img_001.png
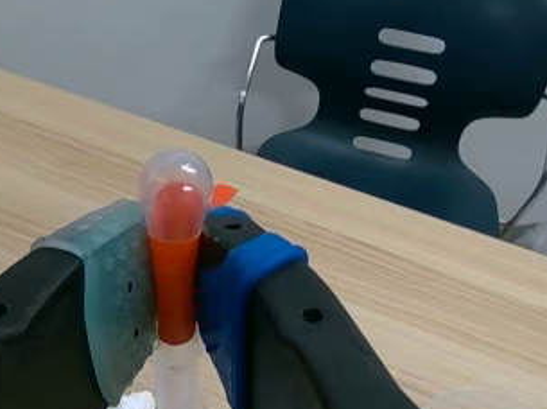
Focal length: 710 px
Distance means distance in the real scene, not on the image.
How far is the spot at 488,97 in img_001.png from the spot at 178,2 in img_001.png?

54.9 centimetres.

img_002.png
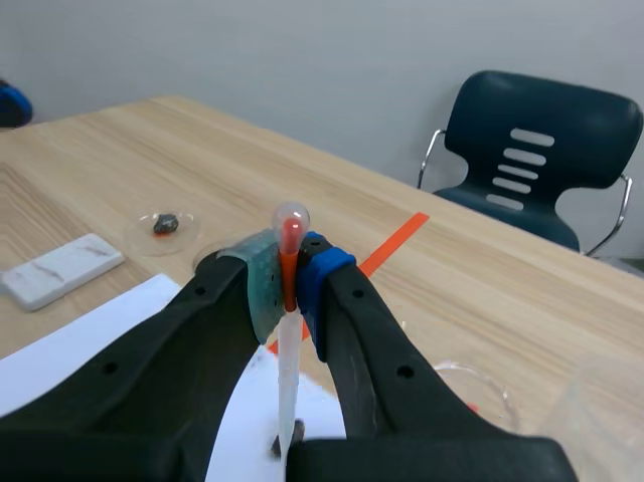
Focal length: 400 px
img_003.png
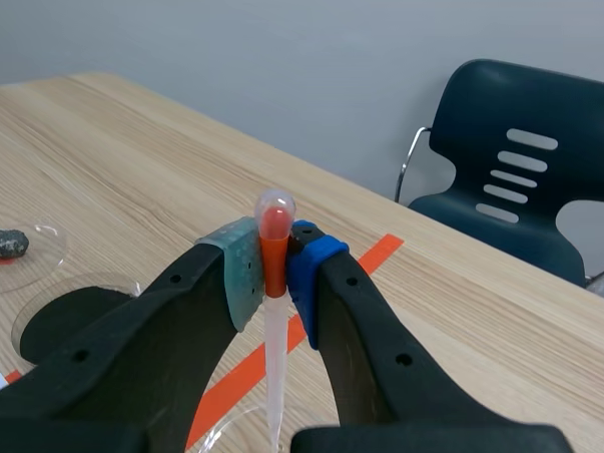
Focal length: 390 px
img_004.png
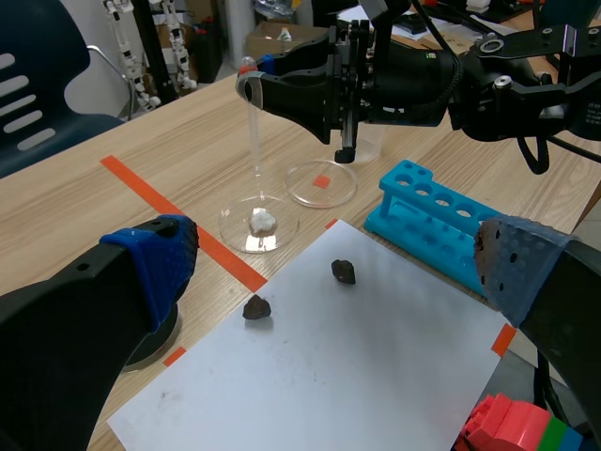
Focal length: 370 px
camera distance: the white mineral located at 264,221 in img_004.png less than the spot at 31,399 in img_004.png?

No.

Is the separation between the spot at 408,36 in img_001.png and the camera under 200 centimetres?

Yes.

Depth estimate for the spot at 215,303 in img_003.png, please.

8.6 centimetres.

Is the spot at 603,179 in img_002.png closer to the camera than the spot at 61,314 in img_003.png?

No.

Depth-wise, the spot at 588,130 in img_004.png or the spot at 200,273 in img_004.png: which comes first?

The spot at 588,130 in img_004.png.

